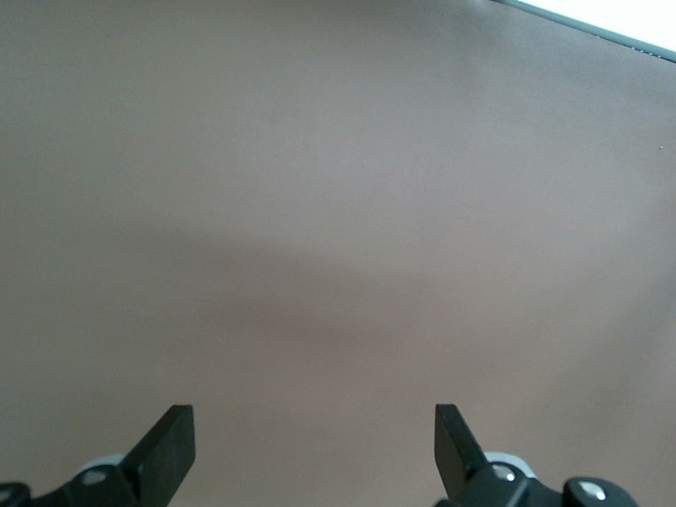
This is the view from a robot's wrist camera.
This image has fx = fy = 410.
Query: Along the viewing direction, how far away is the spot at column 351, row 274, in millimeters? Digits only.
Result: 527
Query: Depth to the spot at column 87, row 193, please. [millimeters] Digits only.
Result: 489
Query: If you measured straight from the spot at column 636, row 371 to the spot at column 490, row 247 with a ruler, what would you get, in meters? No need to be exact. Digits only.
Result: 0.29
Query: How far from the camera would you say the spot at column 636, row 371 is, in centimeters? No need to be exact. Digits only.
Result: 58
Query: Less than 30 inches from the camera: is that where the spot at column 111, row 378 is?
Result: yes
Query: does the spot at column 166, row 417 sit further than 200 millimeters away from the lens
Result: no
